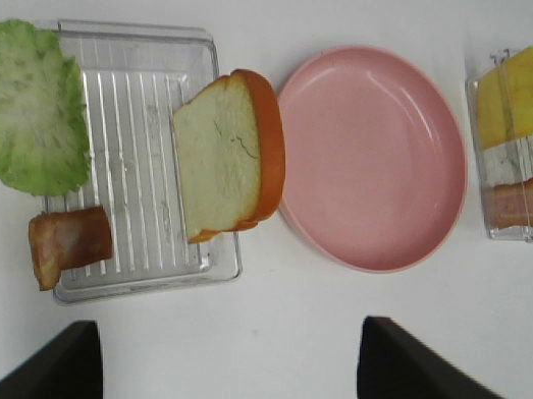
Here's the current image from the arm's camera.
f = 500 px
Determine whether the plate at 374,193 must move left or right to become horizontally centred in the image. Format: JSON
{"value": "left"}
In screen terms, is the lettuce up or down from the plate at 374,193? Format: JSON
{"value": "up"}
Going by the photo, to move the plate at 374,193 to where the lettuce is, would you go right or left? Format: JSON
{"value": "left"}
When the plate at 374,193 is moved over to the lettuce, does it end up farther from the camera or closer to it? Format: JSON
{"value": "closer"}
